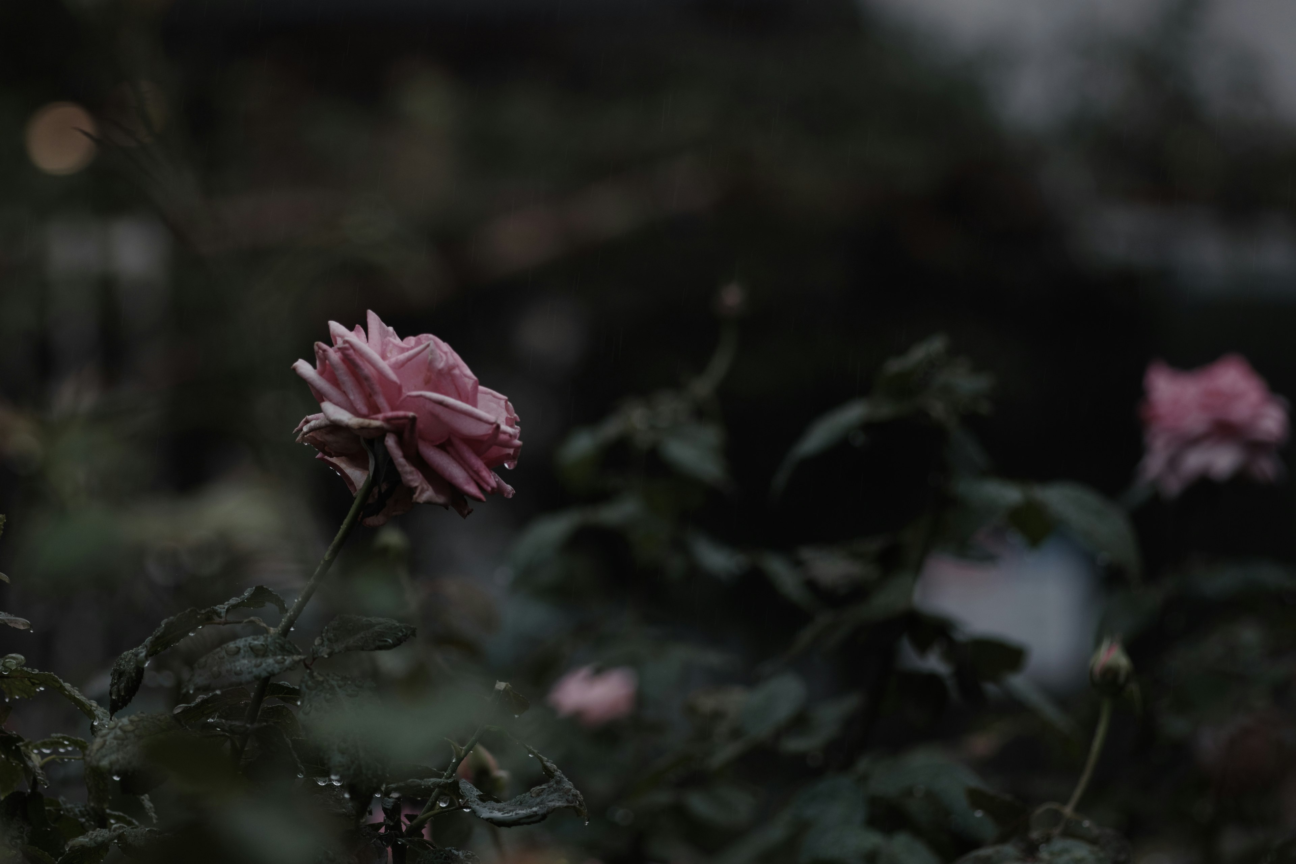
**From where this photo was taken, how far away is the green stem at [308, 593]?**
Close to 42.5 centimetres.

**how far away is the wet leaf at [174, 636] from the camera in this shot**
Estimated at 45.2 centimetres.

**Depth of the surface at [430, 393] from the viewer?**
It's roughly 45.4 centimetres from the lens.

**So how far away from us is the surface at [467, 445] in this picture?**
It's 46.9 centimetres away.

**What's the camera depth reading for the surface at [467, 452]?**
Looks like 46.6 centimetres.

